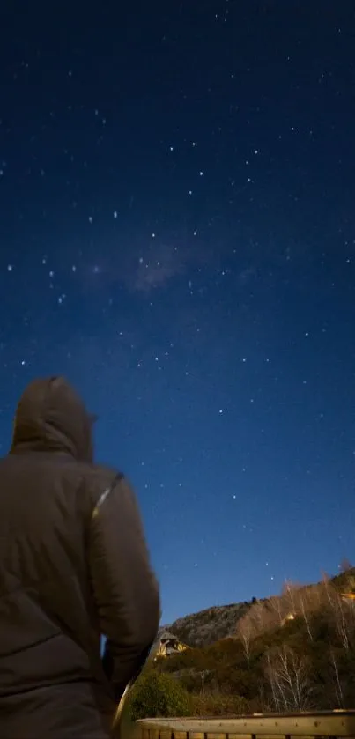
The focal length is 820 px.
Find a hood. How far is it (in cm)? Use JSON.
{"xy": [53, 420], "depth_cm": 257.1}
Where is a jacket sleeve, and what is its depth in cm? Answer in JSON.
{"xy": [122, 584], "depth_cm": 245.5}
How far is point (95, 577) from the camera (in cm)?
246.0
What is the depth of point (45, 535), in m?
2.47
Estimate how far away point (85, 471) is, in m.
2.50
